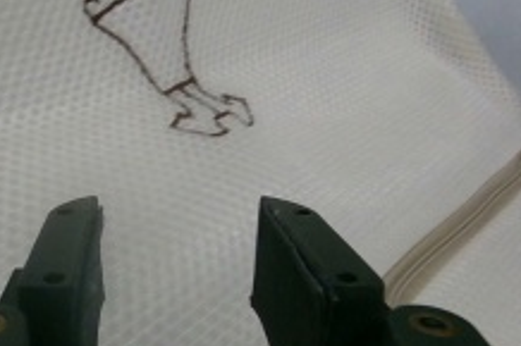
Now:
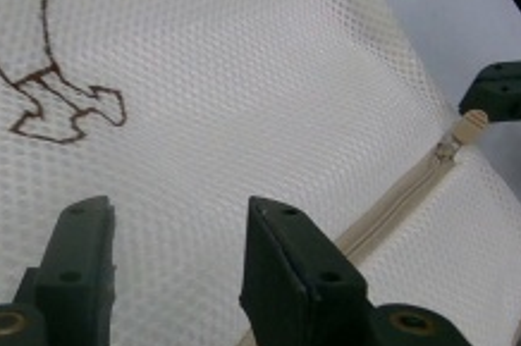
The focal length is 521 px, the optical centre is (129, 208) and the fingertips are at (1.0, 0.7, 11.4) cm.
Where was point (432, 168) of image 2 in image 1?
[519, 170]
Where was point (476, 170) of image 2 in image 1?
out of view
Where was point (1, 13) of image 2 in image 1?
[156, 35]
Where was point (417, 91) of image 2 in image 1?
[500, 101]
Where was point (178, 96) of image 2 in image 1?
[291, 103]
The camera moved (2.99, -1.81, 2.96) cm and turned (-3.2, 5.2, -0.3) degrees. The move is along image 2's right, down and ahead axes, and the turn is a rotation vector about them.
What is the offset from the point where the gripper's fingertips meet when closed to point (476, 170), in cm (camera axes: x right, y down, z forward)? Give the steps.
Match in image 1: out of view, so can't triangulate
Depth by eye ≈ 26.8 cm
Right of the camera ≈ 18.1 cm
Down from the camera ≈ -2.0 cm
Offset = (right, down, depth) − fingertips = (18.1, -2.0, 26.8) − (1.0, 0.7, 11.4) = (17.1, -2.7, 15.4) cm
Between the fingers? no
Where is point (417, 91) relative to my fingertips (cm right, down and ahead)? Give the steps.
Match in image 1: (500, 101)
Lens distortion: too large to triangulate
Depth by eye ≈ 26.5 cm
Right of the camera ≈ 14.8 cm
Down from the camera ≈ -6.0 cm
Offset = (right, down, depth) − fingertips = (14.8, -6.0, 26.5) − (1.0, 0.7, 11.4) = (13.8, -6.7, 15.1) cm
Between the fingers? no
